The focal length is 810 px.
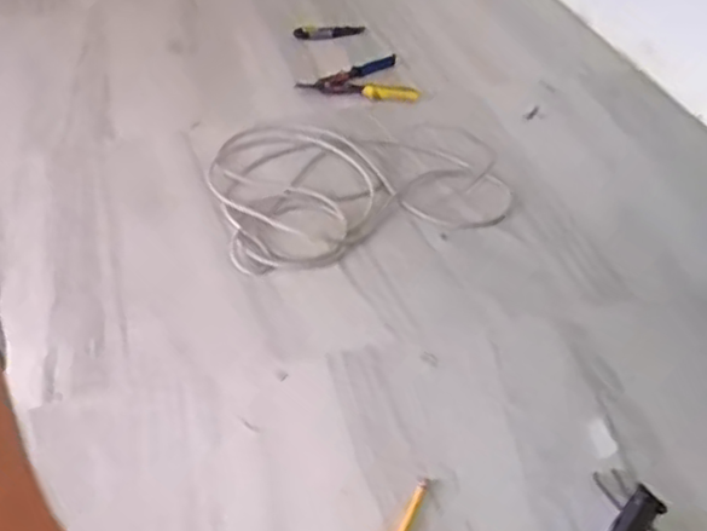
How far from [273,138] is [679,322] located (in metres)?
0.789

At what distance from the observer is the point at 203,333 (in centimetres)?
116.9

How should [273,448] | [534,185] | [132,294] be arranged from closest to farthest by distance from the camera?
[273,448], [132,294], [534,185]

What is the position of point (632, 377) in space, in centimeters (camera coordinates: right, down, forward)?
(39.8, 16.1, 120.4)

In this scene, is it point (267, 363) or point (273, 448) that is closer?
point (273, 448)

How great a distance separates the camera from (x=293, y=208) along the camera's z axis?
1390 mm

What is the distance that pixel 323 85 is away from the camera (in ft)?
5.645

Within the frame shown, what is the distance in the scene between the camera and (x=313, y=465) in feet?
3.198

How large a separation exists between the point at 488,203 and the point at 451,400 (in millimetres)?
521

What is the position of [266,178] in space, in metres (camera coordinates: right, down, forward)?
(-0.153, -0.153, 1.425)

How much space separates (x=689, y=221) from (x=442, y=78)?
583 mm

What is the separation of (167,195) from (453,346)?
0.620 metres

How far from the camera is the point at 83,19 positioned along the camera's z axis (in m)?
1.995

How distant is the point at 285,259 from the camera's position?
4.213ft

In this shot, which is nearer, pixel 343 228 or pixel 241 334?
pixel 241 334

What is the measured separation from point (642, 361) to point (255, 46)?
1.103 meters

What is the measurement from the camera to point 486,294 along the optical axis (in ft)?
4.149

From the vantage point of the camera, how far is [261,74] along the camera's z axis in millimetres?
1768

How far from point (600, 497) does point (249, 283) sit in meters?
0.573

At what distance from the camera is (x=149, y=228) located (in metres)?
1.419

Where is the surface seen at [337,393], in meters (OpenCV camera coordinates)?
(-0.021, 0.167, 1.064)

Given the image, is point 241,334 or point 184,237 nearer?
point 241,334

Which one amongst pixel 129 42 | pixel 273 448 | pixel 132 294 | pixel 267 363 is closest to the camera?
pixel 273 448
